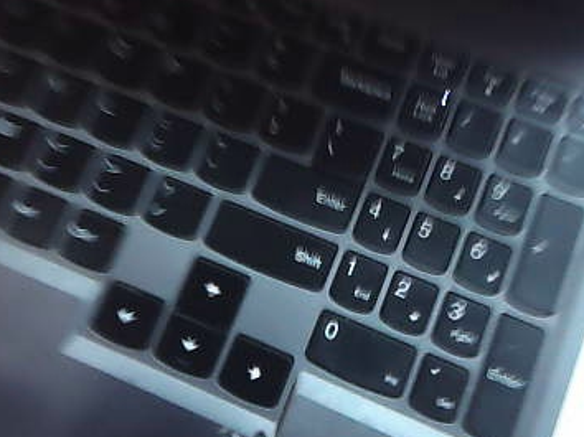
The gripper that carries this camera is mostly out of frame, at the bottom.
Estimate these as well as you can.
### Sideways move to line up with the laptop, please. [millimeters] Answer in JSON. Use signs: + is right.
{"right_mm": -23}

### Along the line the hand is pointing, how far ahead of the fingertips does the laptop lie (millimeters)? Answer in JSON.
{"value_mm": 149}

